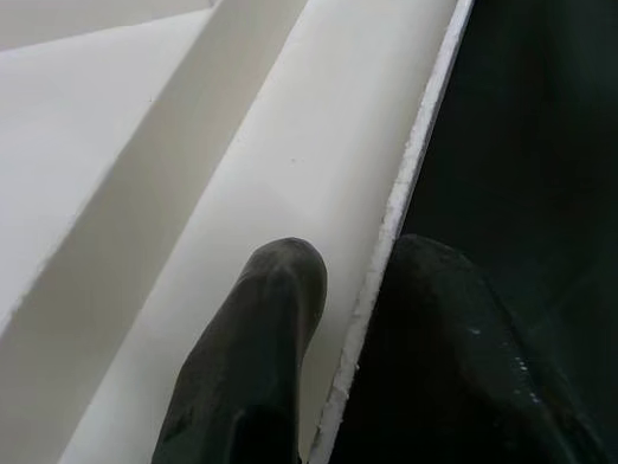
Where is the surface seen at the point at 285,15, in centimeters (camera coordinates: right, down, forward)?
(-1.0, -9.2, 20.4)

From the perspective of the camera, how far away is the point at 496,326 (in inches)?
2.49

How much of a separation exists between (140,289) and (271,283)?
0.275 ft

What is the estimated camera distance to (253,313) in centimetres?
6.8

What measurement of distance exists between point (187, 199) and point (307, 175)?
0.134ft

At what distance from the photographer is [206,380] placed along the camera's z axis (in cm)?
6.4

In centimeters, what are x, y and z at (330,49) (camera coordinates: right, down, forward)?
(0.9, -7.4, 19.6)

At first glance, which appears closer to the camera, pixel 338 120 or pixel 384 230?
pixel 384 230

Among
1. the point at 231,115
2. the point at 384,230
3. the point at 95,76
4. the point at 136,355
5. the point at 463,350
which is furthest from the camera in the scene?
the point at 95,76

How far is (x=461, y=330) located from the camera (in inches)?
2.51

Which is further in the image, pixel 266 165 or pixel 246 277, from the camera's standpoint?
pixel 266 165

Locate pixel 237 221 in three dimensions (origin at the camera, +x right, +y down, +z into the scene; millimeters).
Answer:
(-24, -3, 159)

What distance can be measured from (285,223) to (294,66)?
7.5 cm

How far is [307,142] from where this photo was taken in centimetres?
17.2

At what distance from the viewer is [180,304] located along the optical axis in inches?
5.69

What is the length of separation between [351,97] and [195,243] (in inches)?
3.06

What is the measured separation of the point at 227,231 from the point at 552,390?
4.60 inches

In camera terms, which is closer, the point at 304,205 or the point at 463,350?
the point at 463,350

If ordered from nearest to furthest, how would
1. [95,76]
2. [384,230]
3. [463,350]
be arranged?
[463,350]
[384,230]
[95,76]

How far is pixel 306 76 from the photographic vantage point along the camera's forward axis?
190 millimetres

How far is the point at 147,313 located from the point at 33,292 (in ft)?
0.136

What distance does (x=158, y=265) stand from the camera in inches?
5.93

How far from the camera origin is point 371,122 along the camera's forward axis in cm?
16.9
